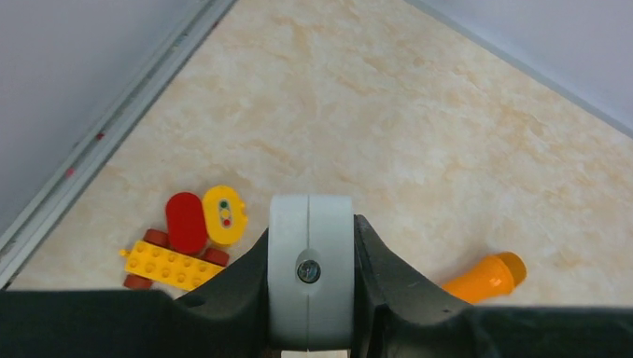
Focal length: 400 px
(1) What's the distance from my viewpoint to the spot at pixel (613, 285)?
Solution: 21.3 in
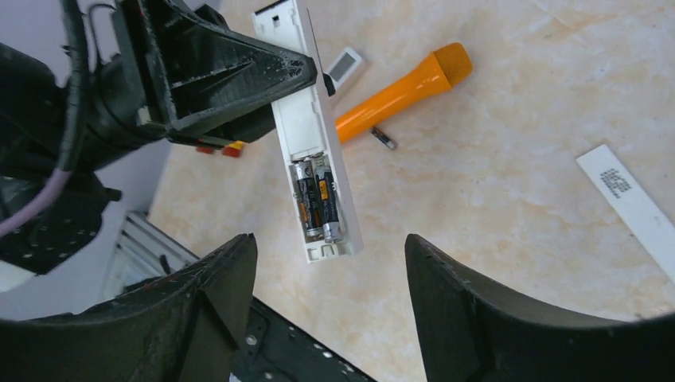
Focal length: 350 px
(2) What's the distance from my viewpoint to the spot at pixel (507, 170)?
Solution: 14.7 in
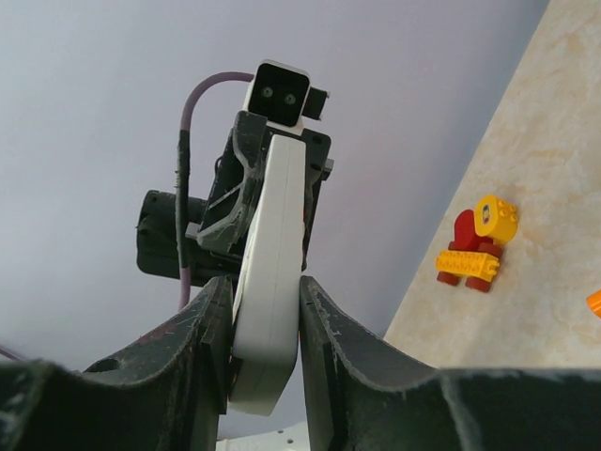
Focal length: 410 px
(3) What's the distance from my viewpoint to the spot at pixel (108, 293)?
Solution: 26.6 in
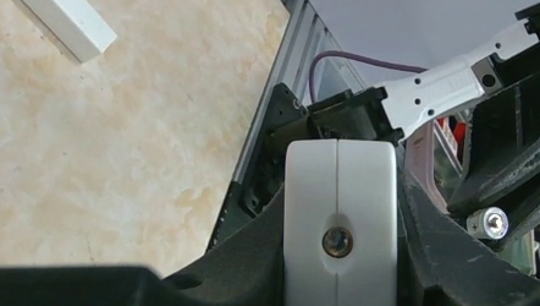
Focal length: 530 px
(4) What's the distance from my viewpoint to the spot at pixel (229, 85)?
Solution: 24.0 in
